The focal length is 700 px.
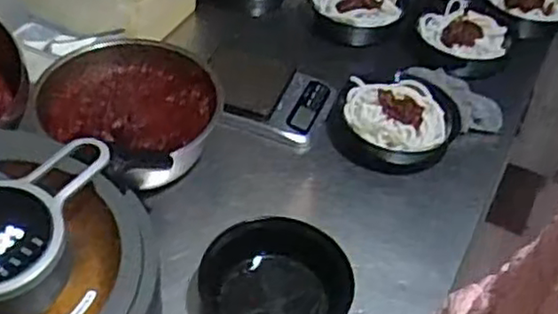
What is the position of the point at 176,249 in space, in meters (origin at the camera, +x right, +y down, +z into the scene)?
(-0.130, 0.118, 0.893)

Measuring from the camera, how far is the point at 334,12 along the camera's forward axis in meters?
1.206

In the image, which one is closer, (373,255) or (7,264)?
(7,264)

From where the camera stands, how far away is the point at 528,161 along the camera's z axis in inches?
64.46

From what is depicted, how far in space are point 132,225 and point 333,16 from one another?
2.144ft

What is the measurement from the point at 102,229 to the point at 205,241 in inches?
9.29

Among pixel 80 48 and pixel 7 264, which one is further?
pixel 80 48

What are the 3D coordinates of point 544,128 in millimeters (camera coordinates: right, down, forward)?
(580, -63, 1550)

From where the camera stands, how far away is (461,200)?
3.298 ft

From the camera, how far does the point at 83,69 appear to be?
1013 millimetres

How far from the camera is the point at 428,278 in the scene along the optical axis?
2.899 feet

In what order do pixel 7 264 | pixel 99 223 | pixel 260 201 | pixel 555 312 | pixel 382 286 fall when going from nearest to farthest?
pixel 555 312
pixel 7 264
pixel 99 223
pixel 382 286
pixel 260 201

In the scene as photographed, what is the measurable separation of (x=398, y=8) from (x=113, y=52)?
510 millimetres

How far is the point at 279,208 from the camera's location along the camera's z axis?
94.9cm

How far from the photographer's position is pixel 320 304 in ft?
2.603

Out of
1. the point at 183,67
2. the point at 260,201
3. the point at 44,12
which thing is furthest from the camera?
the point at 44,12

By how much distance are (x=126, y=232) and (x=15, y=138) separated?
0.547 feet

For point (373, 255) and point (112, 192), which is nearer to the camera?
point (112, 192)

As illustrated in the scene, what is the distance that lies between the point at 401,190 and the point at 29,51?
0.559m

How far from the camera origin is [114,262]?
2.176ft

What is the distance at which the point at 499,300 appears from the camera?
1.210 ft

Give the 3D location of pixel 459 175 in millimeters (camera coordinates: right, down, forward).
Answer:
(264, 27, 1029)

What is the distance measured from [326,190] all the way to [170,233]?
0.220m
